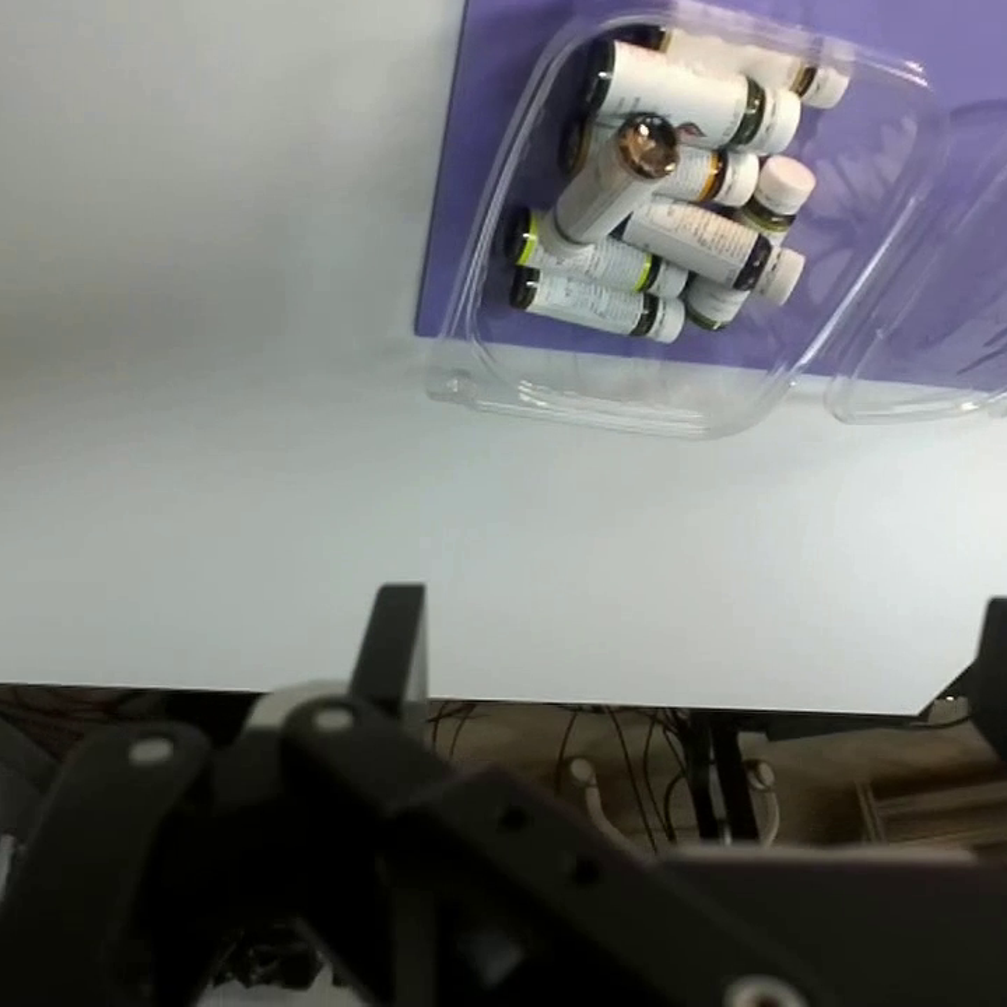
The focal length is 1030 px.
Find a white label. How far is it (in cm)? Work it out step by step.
Pixel: (655, 86)
Edges: (609, 79), (741, 118)
Apparent size = sqrt((741 - 609)^2 + (118 - 79)^2) = 138 px
Actual size ≈ 5.0 cm
Distance from the camera = focal length * actual size / apparent size = 1030 * 5.0 / 138 = 37.3 cm
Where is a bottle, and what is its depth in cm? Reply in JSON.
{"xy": [555, 295], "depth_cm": 43.9}
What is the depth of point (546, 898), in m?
0.082
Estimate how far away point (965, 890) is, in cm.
9.3
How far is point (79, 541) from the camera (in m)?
0.595
